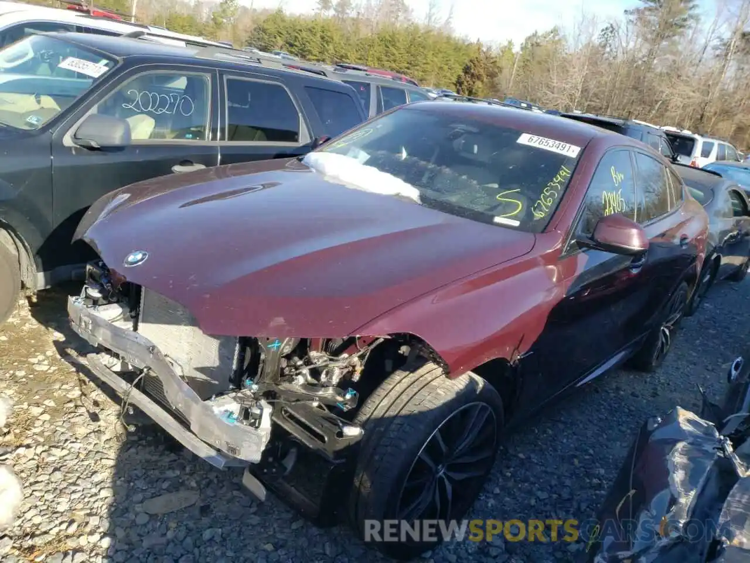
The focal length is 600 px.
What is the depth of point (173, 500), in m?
2.756
